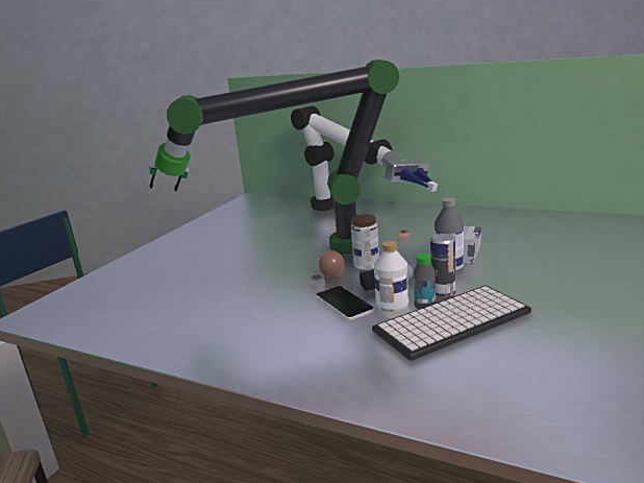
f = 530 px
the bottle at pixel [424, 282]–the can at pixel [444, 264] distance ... 3 in.
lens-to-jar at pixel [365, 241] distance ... 52 in.
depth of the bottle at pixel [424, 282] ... 44 in.
